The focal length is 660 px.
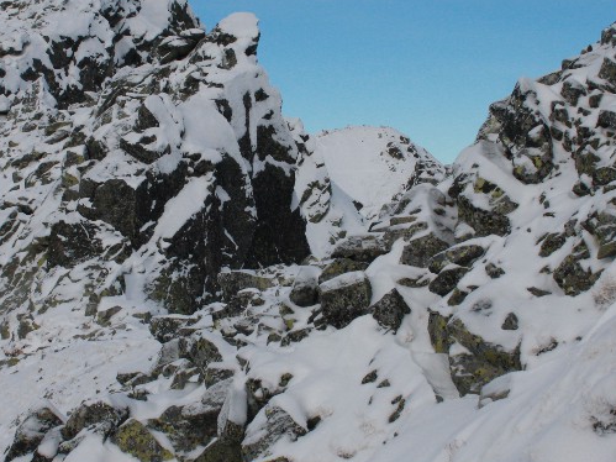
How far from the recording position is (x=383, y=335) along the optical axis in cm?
1345

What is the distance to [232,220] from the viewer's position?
96.0 feet

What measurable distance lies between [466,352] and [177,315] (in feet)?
41.6

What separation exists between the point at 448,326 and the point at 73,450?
25.7 ft

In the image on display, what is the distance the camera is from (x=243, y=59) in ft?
106

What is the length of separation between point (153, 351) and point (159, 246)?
267 inches

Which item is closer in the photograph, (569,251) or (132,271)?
(569,251)

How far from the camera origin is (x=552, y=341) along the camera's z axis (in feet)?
34.8

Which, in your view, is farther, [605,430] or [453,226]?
[453,226]

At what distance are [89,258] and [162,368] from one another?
11.1 meters

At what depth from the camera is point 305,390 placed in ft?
40.7

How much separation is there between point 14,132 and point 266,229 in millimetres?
16393

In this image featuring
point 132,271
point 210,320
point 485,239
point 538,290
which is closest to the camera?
point 538,290

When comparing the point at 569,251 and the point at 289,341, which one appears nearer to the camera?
the point at 569,251

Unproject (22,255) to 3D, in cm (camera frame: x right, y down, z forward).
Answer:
(-1195, 101, 2695)

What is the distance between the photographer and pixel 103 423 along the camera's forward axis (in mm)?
13641

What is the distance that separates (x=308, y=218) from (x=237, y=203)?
12.5 metres

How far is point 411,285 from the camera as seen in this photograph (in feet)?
46.8

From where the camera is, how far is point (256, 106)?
32531 mm

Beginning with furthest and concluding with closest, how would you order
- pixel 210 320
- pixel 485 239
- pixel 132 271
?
pixel 132 271
pixel 210 320
pixel 485 239

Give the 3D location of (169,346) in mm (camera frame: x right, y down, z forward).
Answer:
(-3593, 2958, 17072)

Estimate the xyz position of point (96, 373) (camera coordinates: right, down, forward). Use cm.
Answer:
(-618, 414, 1920)

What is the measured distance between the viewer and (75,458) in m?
12.9
